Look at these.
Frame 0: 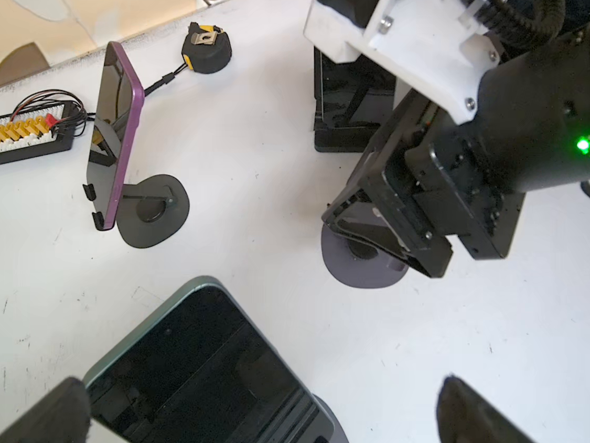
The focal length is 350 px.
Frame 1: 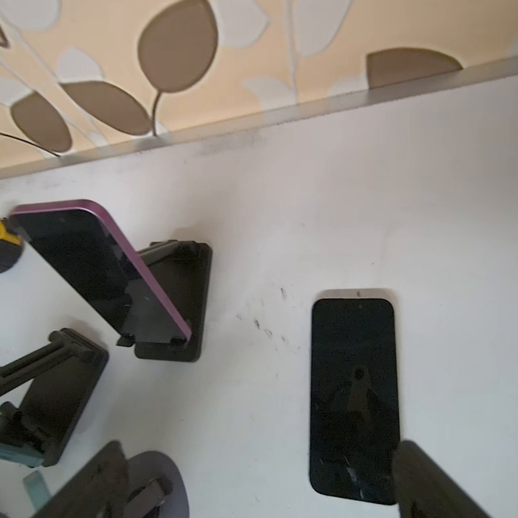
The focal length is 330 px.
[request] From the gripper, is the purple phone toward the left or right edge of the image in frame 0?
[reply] Left
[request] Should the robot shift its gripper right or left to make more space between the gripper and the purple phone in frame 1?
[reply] Right
